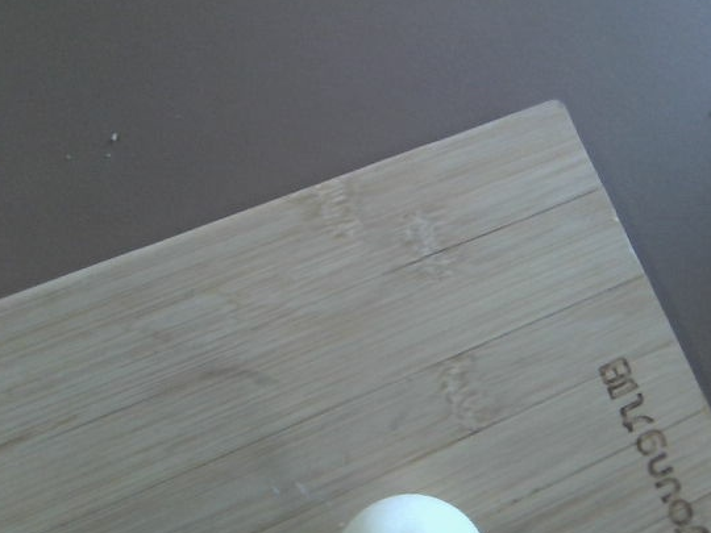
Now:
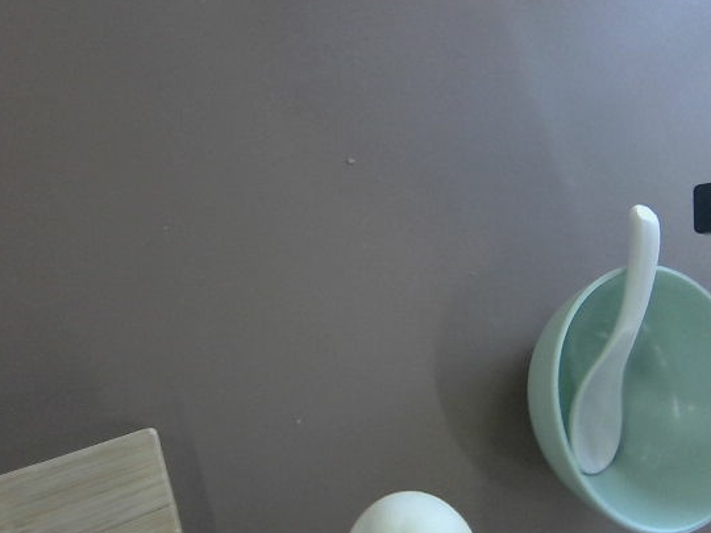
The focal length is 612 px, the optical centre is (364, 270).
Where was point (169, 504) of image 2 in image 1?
[598, 188]
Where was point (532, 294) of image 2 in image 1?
out of view
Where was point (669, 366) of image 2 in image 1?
out of view
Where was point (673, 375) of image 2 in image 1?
out of view
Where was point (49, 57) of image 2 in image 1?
out of view
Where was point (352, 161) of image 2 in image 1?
out of view
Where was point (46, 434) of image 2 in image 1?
[428, 117]
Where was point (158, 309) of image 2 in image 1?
out of view
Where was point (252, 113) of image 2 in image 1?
out of view
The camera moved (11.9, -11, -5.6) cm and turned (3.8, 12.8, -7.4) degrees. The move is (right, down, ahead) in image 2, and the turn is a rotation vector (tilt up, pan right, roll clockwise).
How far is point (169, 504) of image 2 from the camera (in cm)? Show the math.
Match in image 1: (598, 188)
Lens distortion: small
Corrected for the turn = (598, 188) rotated by (-3.8, -12.8, 7.4) degrees = (456, 253)
Shift in x = 456 − 169 = 287 px
Pixels from centre = 456 − 364 = 92 px
Depth = (focal length × move right − pixels from centre × move ahead) ÷ shift = (612 × 11.9 − 92 × (-5.6)) ÷ 287 = (7282.8 − (-515.2)) ÷ 287 = 7798 ÷ 287 = 27.2 cm
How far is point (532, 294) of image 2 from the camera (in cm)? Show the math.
Match in image 1: out of view, so can't triangulate
Depth ≈ 37.8 cm
